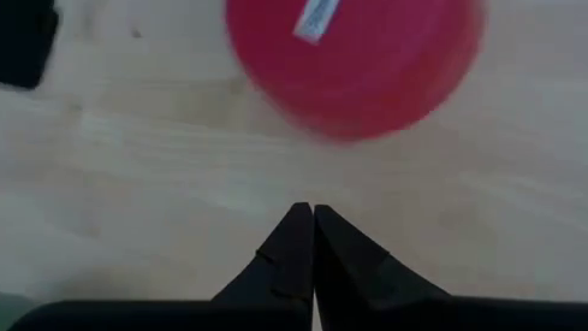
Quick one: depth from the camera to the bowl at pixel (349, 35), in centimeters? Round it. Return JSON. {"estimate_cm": 16}
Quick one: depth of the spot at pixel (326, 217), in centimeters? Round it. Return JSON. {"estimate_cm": 10}
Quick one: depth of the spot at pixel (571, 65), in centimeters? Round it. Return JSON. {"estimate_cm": 16}
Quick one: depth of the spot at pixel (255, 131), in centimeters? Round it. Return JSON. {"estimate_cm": 21}
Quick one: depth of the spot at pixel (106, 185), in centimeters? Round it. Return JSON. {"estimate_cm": 25}
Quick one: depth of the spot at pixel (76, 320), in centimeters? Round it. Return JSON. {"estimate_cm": 3}
